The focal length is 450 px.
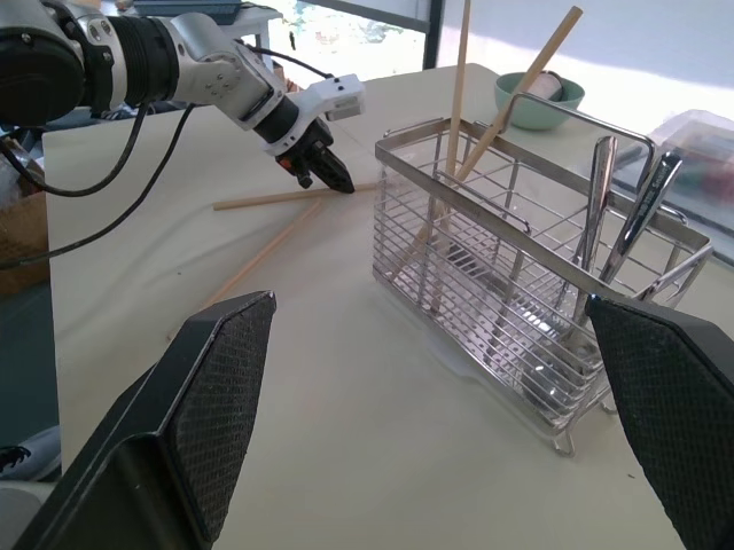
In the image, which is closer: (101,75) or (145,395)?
(145,395)

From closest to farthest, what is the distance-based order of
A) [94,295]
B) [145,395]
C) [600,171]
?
[145,395] → [600,171] → [94,295]

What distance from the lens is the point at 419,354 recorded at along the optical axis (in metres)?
0.37

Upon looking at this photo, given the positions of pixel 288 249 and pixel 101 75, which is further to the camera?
pixel 288 249

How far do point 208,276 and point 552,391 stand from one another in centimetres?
31.0

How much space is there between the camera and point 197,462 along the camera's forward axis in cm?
6.3

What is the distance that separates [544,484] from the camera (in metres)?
0.29

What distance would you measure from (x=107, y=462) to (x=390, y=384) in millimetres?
308

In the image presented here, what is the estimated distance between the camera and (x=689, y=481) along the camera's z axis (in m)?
0.07

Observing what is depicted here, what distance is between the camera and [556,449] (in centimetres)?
31.4

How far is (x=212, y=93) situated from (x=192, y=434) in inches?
15.05

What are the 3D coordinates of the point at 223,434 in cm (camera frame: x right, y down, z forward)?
(-2.2, 2.5, 7.1)

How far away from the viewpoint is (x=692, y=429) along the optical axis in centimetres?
6.8

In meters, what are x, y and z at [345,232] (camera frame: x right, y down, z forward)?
(-0.016, -0.045, 0.487)

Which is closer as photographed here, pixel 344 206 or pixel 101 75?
pixel 101 75

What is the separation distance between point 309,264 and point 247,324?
1.196 ft

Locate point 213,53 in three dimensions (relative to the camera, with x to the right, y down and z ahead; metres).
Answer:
(-0.116, -0.175, 0.356)

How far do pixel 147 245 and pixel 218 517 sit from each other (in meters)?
0.44

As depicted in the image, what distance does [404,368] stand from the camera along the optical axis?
1.188 ft

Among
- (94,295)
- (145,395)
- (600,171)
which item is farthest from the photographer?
(94,295)

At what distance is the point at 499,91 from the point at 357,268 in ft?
1.40

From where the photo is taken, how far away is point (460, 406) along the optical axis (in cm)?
33.7

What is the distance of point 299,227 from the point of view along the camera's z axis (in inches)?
19.20
